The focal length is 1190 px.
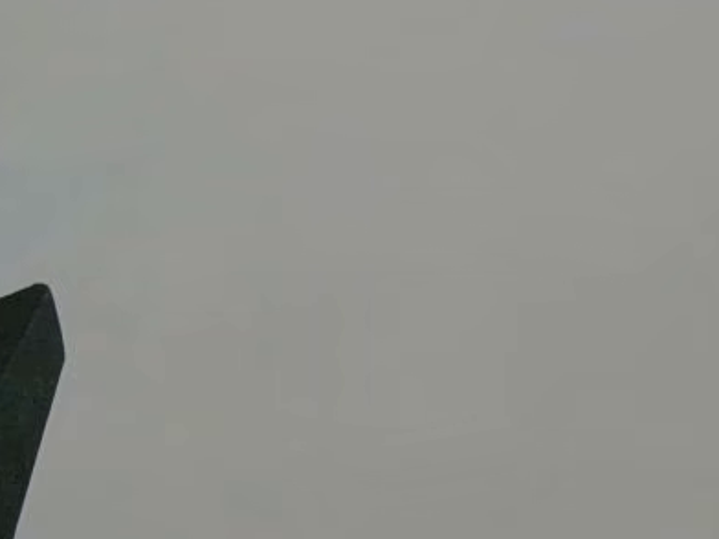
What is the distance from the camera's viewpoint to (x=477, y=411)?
32.8cm

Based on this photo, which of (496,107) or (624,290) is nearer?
(624,290)

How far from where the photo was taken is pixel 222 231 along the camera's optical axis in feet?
1.328

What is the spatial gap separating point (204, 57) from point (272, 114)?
6.1cm

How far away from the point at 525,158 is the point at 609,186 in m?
0.034

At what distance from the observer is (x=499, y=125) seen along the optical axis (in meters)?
0.445

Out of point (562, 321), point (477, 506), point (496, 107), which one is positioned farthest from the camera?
point (496, 107)

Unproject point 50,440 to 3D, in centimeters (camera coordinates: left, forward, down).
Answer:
(8.6, 33.1, 4.8)

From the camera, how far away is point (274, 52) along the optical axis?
0.508 m

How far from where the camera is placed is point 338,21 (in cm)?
52.7

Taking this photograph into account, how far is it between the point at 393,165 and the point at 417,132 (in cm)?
2.4

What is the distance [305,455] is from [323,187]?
0.426 ft

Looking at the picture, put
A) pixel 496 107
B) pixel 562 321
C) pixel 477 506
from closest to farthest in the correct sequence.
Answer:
1. pixel 477 506
2. pixel 562 321
3. pixel 496 107

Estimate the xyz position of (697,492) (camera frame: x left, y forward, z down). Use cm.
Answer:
(-8.7, 29.8, 5.7)

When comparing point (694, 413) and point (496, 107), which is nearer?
point (694, 413)

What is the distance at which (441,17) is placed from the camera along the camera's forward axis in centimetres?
52.3

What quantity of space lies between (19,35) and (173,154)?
0.135 meters

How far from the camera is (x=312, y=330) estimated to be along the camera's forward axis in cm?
36.1

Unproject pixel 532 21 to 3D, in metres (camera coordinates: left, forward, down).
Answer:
(-0.074, 0.515, -0.105)

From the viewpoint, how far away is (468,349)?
13.68 inches

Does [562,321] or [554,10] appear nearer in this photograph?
[562,321]

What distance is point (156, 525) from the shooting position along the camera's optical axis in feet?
1.002

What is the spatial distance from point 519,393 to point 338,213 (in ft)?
0.354
